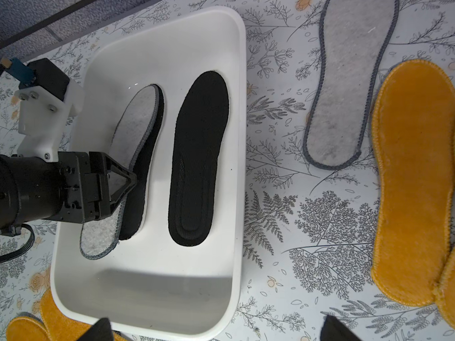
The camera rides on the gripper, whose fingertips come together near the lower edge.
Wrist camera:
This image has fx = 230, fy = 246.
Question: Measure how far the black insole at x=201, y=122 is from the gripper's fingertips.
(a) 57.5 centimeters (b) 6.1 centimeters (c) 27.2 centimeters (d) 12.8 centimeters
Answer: c

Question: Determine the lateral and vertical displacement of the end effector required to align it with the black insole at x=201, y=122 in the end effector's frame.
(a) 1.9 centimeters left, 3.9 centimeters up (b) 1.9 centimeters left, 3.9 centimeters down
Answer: a

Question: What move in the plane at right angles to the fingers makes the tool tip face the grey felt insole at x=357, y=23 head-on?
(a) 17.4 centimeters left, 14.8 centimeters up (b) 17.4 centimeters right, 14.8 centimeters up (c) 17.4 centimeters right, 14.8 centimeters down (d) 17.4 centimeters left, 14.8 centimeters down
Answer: b

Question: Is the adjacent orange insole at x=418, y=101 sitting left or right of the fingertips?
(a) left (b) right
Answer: b

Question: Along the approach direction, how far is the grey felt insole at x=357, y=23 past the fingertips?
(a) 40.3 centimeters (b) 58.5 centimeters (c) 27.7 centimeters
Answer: c

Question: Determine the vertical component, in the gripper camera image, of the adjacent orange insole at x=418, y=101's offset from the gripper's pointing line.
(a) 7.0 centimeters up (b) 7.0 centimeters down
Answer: a

